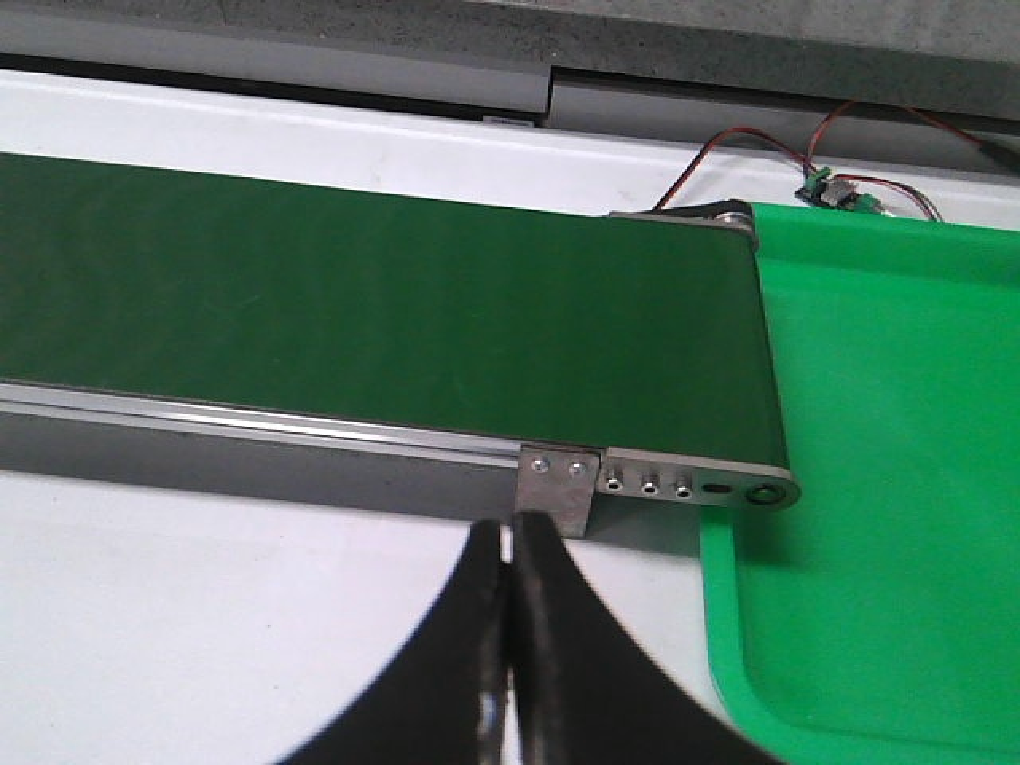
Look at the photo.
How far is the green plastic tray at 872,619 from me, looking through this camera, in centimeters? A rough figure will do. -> The green plastic tray at 872,619 sits about 34 centimeters away.
